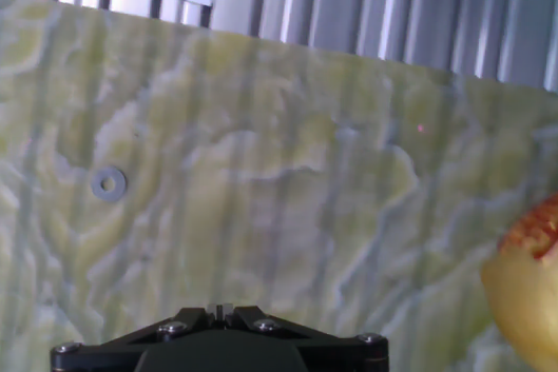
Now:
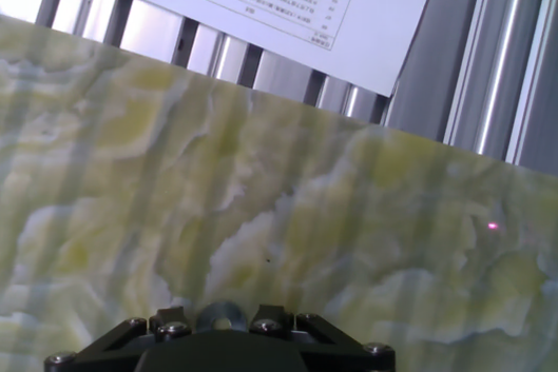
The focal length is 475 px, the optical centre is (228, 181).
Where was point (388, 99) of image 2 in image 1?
[211, 8]
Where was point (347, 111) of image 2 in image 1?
[183, 19]
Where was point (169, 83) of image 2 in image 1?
[46, 14]
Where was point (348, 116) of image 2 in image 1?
[183, 23]
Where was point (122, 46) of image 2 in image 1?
out of view
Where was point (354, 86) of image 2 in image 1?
[185, 1]
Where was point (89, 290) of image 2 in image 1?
[11, 168]
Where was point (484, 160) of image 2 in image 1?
[285, 45]
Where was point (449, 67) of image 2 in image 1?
out of view
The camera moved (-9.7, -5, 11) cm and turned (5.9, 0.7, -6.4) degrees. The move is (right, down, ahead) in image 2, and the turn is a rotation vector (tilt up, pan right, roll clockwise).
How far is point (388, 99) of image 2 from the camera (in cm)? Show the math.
Same point in image 1: (211, 8)
Lens distortion: small
Without the rotation = (211, 8) rotated by (-5.9, -0.7, 6.4) degrees = (222, 60)
Parallax in x = 222 − 388 = -166 px
Pixels from centre = 222 − 228 = -6 px
Depth = (focal length × move right − pixels from centre × move ahead) / parallax = (475 × (-9.7) − (-6) × 11) / (-166) = (-4607.5 − (-66)) / (-166) = -4541.5 / (-166) = 27.4 cm
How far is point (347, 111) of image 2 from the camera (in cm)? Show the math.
Same point in image 1: (183, 19)
Lens distortion: small
Without the rotation = (183, 19) rotated by (-5.9, -0.7, 6.4) degrees = (194, 68)
Parallax in x = 194 − 347 = -153 px
Pixels from centre = 194 − 228 = -34 px
Depth = (focal length × move right − pixels from centre × move ahead) / parallax = (475 × (-9.7) − (-34) × 11) / (-153) = (-4607.5 − (-374)) / (-153) = -4233.5 / (-153) = 27.7 cm
